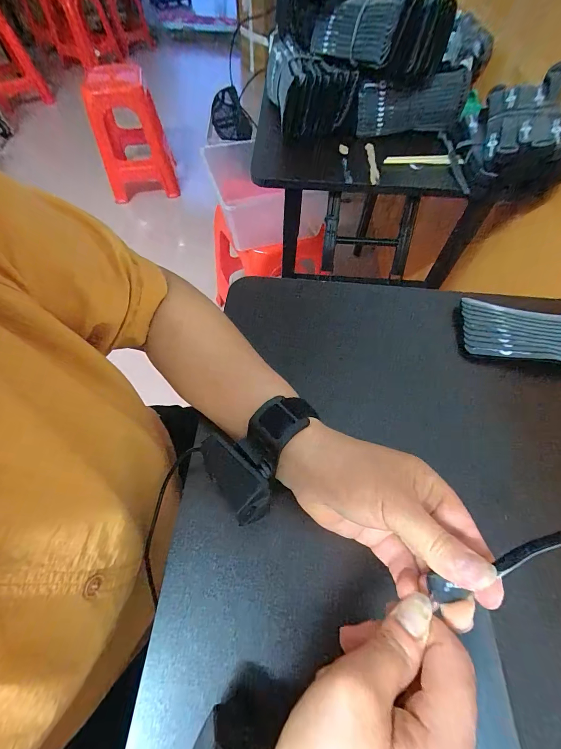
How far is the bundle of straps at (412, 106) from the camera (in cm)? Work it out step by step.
Opposite edges: (357, 113), (468, 96)
Actual span: about 20.9 cm
Span in the image = sqrt((468 - 357)^2 + (113 - 96)^2) = 112 px
Focal length: about 310 px
Distance from the camera = focal length * actual span / span in the image = 310 * 20.9 / 112 = 57.8 cm
